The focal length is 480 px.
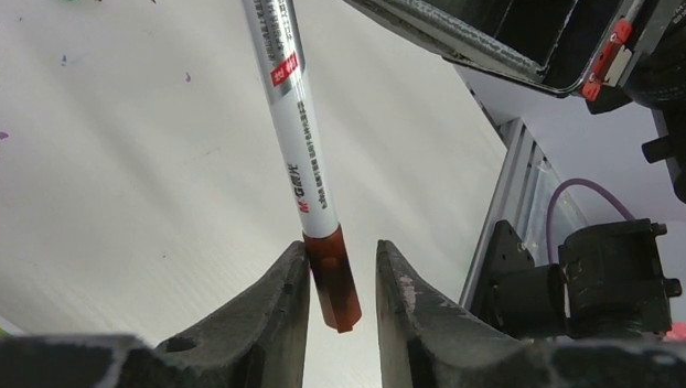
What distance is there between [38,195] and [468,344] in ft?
0.69

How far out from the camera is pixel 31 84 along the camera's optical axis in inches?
8.88

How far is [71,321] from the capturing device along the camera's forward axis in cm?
20.7

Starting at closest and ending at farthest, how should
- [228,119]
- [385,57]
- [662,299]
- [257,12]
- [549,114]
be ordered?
[257,12]
[228,119]
[662,299]
[385,57]
[549,114]

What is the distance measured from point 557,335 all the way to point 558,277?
4.8 cm

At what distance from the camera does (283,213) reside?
0.31 m

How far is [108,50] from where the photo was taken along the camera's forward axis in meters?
0.26

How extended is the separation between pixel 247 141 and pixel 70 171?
10.8 centimetres

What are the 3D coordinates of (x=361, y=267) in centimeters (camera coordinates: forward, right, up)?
(34.4, 1.3, -5.3)

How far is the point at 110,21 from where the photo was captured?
0.869ft

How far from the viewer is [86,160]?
23.3 cm

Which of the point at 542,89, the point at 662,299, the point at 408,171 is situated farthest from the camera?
the point at 408,171

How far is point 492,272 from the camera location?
45.2 cm

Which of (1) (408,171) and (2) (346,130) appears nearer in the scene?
(2) (346,130)

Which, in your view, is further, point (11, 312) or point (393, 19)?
point (11, 312)

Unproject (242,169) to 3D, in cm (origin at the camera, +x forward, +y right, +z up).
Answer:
(29.7, -6.3, 1.5)

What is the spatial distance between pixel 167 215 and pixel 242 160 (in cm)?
6.4

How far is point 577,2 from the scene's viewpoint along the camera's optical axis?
113 millimetres

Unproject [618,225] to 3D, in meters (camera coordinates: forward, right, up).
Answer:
(0.364, 0.213, -0.024)

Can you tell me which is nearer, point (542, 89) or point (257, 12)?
point (257, 12)

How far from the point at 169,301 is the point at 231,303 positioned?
0.530ft

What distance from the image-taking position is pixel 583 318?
36.1 cm

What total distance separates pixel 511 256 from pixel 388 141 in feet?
0.62
